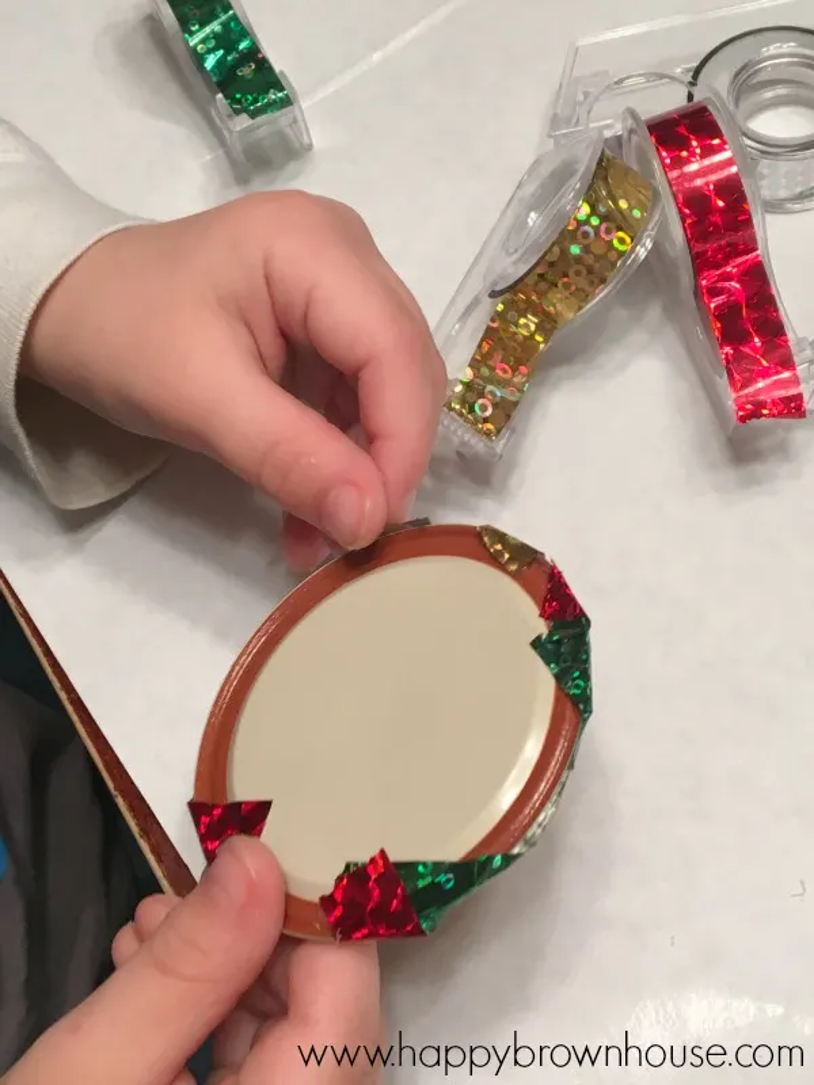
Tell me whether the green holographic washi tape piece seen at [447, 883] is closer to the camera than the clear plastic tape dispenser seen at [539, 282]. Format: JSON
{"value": true}

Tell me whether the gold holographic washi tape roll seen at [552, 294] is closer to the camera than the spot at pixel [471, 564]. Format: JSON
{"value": false}

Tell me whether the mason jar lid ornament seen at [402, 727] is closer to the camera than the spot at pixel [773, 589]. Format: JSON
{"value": true}

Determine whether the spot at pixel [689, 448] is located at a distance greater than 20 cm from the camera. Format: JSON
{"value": true}

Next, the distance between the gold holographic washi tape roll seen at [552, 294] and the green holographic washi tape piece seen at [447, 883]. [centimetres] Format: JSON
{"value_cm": 12.0}

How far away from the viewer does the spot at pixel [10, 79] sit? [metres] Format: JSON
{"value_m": 0.341}

